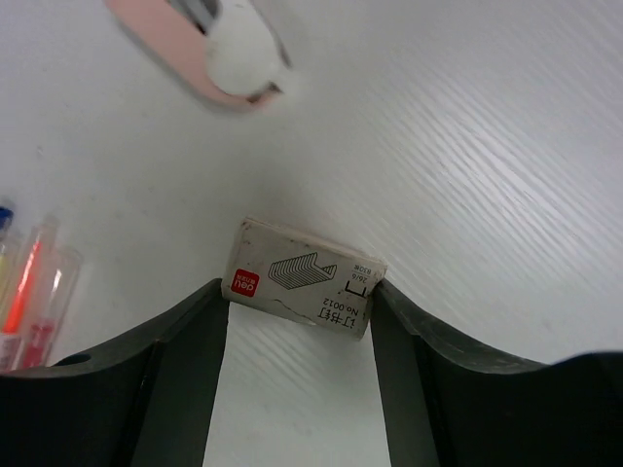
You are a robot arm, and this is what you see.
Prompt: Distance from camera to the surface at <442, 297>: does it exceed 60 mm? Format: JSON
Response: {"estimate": true}

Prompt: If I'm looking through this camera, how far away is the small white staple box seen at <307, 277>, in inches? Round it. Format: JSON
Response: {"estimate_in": 5}

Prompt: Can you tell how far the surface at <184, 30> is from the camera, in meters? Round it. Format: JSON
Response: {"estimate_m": 0.14}

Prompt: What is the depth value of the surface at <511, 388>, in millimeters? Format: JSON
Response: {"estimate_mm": 44}

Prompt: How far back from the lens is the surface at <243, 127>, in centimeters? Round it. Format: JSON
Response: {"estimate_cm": 15}

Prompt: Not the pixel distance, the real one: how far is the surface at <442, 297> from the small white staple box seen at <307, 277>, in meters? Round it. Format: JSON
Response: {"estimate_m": 0.06}

